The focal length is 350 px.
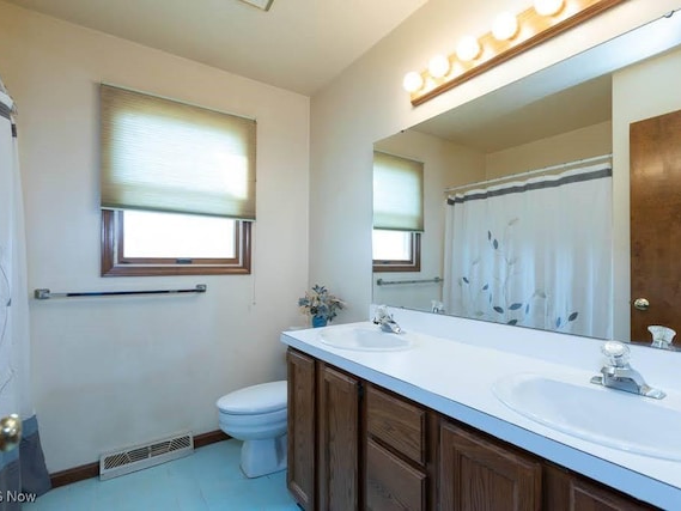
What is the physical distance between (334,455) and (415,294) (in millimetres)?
804

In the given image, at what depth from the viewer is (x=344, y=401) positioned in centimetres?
126

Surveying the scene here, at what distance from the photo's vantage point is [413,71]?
1.74m

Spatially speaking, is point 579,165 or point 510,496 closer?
point 510,496

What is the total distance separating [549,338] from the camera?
3.81ft

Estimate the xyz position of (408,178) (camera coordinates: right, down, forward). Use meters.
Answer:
(0.36, -0.40, 1.81)

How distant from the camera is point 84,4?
1748mm

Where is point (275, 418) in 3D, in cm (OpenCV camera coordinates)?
(-34, 87, 186)

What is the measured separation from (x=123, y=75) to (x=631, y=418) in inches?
106

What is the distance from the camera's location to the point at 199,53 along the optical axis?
2.13m

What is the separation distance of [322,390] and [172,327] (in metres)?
1.23

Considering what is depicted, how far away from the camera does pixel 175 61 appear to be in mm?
2172

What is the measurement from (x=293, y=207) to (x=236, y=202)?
0.43 m

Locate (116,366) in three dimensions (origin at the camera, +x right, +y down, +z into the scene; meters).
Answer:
(-1.27, 0.63, 2.02)

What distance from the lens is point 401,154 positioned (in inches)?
71.7

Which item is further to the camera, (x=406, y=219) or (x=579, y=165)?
(x=406, y=219)

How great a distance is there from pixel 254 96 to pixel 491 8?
63.4 inches

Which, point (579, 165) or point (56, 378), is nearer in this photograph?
point (579, 165)

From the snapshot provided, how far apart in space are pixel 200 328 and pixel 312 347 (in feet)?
3.65

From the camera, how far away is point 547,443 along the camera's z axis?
0.67 m

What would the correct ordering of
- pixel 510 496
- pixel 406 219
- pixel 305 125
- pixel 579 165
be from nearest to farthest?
1. pixel 510 496
2. pixel 579 165
3. pixel 406 219
4. pixel 305 125

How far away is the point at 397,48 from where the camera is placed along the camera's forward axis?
1.85 m

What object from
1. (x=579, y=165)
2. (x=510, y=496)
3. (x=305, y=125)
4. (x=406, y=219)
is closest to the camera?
(x=510, y=496)
